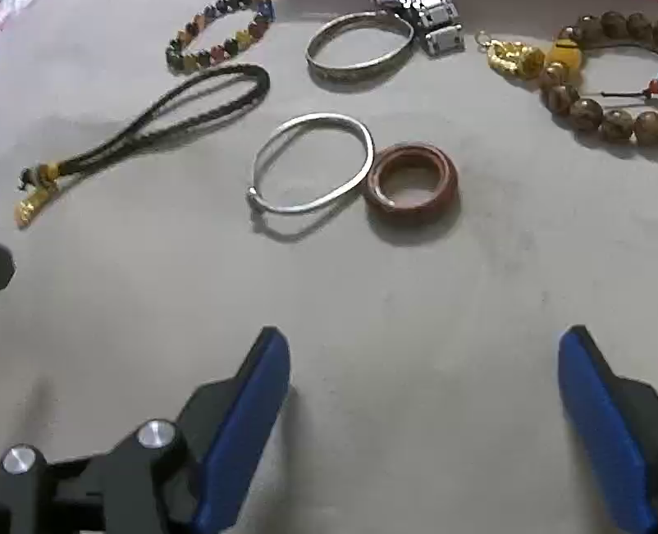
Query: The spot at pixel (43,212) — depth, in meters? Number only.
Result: 0.222
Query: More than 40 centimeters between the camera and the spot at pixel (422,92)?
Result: No.
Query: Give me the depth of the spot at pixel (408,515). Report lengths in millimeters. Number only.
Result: 111
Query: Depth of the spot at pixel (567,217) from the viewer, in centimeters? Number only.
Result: 13.6
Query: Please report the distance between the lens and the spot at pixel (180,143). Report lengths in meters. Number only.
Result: 0.210
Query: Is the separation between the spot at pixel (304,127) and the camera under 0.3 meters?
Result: Yes.
